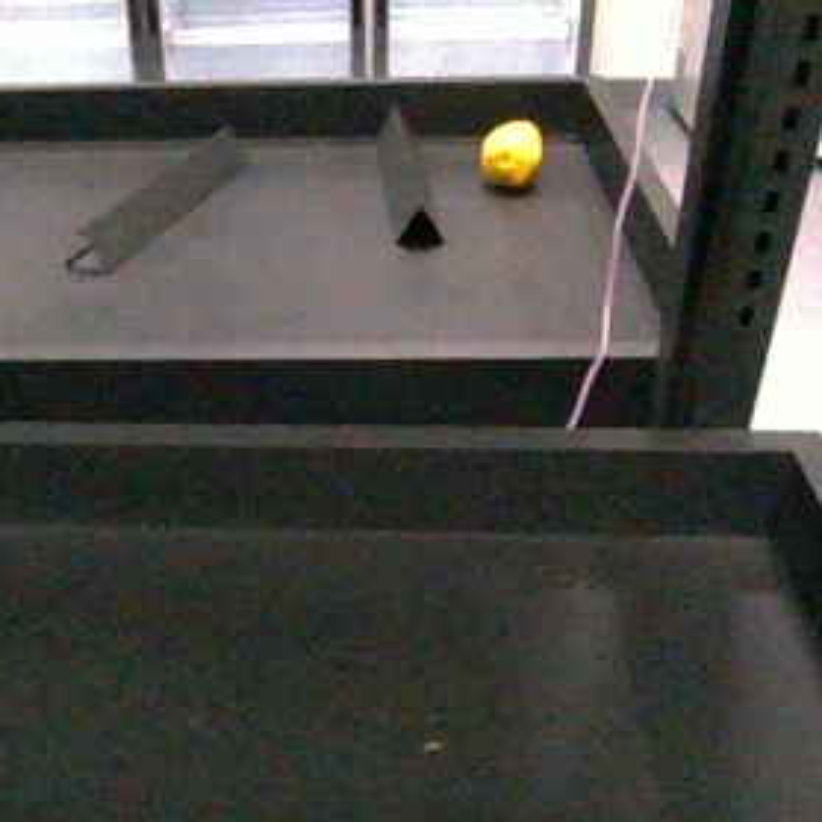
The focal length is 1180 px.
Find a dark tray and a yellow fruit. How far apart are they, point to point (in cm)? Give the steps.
Dark tray: at (251, 740), depth ≈ 65.0 cm
Yellow fruit: at (511, 151), depth ≈ 131.9 cm
Difference across the image ≈ 57.9 cm
Depth difference = 131.9 - 65.0 = 66.9 cm
Total distance = √(difference across the image² + depth difference²) = √(57.9² + 66.9²) = 88.5 cm
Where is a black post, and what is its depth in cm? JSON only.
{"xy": [779, 92], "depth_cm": 66.0}
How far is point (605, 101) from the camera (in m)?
1.407
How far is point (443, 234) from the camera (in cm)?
123.1
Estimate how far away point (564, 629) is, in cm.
72.3
